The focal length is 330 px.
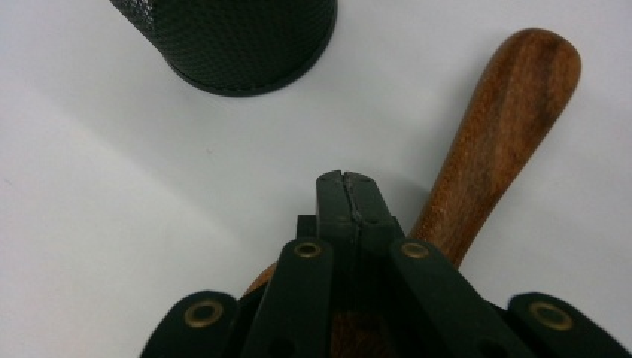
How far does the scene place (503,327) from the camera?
4.8 cm

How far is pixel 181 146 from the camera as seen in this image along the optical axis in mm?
137

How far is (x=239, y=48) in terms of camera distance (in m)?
0.108

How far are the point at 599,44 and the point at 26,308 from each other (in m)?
0.257

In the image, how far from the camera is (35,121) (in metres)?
0.143

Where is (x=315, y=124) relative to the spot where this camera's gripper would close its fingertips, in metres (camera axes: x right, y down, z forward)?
(-0.009, -0.029, 0.022)

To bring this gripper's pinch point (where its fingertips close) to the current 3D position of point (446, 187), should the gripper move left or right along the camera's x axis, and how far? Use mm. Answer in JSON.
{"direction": "right", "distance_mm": 28}

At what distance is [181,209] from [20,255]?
0.070 metres

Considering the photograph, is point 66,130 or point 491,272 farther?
point 66,130

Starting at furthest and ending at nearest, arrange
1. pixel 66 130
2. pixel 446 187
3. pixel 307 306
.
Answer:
pixel 66 130 → pixel 446 187 → pixel 307 306

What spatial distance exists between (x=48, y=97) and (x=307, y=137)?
4.70 inches

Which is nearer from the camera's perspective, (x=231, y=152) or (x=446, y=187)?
(x=446, y=187)

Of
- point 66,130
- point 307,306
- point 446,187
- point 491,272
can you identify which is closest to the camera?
point 307,306

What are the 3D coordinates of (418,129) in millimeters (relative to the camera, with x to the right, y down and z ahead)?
(42, -20, 132)

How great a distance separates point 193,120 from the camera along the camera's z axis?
5.46 inches

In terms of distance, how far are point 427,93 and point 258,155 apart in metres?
0.074

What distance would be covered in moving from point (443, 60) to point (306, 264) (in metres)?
0.114

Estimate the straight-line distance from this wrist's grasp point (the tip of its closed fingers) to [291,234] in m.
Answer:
0.029

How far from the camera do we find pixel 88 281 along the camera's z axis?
0.130m

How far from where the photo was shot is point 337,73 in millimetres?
138

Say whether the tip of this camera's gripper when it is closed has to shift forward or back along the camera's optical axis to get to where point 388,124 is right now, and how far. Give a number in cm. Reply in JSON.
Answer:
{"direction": "forward", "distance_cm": 2.0}

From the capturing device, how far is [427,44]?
0.137m

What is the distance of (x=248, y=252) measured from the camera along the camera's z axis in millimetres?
128

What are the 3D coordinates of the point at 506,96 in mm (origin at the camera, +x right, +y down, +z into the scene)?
(54, -23, 91)

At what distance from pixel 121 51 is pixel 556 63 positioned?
0.168 meters

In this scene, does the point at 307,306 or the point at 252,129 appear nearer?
the point at 307,306

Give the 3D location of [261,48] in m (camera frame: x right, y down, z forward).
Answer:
(-0.019, -0.045, 0.112)
